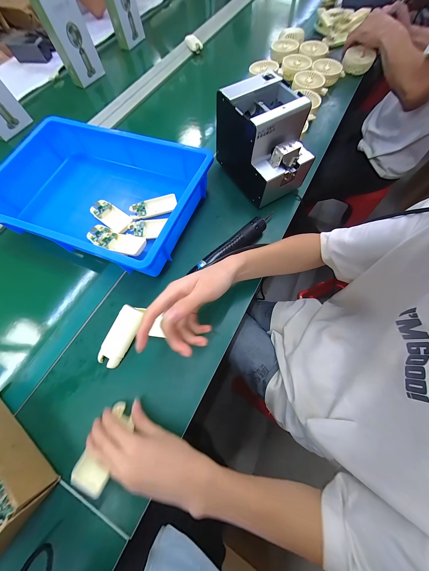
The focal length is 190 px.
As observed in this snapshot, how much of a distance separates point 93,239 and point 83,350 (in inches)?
8.75

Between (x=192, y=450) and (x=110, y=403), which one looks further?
(x=110, y=403)

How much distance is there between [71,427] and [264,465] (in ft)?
3.00

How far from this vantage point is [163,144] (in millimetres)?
413

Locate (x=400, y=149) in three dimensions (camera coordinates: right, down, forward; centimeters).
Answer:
(61.2, -44.7, 63.4)

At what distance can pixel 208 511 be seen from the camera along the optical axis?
0.741 ft

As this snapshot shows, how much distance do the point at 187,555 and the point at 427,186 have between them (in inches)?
75.63

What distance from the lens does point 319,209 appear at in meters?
1.35

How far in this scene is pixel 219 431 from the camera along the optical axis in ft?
3.08

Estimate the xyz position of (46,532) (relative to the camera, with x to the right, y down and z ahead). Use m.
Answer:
(-0.235, 0.345, 0.269)

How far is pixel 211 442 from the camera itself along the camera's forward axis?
90.7 centimetres

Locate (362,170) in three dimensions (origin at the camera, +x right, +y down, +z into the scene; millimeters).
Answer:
(604, -470, 788)

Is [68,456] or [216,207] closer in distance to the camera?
[68,456]

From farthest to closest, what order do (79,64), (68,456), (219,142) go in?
(79,64) → (219,142) → (68,456)

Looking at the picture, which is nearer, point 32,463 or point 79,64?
point 32,463

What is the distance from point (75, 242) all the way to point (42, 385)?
24.2 cm

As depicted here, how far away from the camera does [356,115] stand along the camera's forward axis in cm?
78.4

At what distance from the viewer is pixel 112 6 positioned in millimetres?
706

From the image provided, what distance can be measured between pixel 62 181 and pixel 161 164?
0.31 m

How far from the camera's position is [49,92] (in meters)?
0.77

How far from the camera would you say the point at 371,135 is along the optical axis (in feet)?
2.33

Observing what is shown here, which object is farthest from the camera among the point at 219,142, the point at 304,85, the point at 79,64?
the point at 79,64

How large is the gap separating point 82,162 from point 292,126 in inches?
21.46
